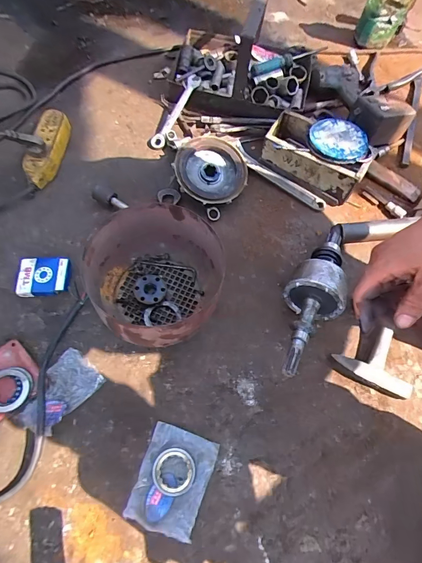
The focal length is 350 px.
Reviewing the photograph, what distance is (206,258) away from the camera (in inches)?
25.22

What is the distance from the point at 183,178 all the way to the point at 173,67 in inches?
15.15

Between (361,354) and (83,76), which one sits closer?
(361,354)

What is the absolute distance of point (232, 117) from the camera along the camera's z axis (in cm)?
77.7

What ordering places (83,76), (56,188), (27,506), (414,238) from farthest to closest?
(83,76), (56,188), (27,506), (414,238)

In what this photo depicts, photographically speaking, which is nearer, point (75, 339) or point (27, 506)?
point (27, 506)

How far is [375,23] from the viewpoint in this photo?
890 mm

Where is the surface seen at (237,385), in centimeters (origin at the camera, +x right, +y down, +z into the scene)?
(4.3, 16.9, 57.1)

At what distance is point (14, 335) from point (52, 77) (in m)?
0.633

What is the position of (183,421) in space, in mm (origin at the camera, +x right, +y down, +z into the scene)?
(-43, 215, 543)

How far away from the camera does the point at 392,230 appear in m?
0.679

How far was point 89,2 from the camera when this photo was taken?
3.289ft

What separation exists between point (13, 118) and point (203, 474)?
799mm

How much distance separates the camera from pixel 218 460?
51.7 cm

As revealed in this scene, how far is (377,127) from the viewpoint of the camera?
74.3cm

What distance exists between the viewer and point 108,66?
34.39 inches

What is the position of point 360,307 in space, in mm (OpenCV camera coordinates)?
(164, 28, 387)

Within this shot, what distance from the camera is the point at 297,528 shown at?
0.492 metres

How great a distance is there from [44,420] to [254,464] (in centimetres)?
31.4

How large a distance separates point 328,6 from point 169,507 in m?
1.298

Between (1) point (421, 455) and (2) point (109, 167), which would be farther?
(2) point (109, 167)

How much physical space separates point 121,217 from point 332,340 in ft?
1.373

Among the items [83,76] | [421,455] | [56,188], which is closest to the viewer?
[421,455]
